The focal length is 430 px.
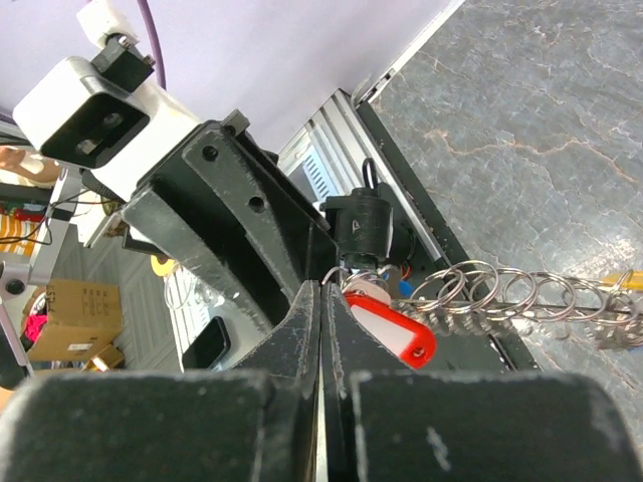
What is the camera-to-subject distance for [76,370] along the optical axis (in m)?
2.870

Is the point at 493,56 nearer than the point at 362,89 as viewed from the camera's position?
Yes

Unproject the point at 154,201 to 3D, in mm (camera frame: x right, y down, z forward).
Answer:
(-80, -19, 207)

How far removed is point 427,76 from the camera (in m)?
0.628

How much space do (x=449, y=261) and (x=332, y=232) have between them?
166 mm

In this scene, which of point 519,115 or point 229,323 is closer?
point 519,115

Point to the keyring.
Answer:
(546, 313)

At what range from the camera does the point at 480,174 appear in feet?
1.781

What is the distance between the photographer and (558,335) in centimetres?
44.8

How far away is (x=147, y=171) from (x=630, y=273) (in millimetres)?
433

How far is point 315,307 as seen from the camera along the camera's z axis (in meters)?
0.121

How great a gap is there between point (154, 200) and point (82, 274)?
3803 millimetres

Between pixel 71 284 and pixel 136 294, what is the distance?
0.409m

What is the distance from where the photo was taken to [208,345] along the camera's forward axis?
82.3cm

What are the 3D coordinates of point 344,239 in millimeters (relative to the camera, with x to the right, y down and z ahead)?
(25, -2, 486)

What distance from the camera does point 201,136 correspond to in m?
0.203

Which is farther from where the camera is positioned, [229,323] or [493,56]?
[229,323]

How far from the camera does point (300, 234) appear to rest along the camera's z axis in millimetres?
243

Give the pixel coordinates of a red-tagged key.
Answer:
[390,319]
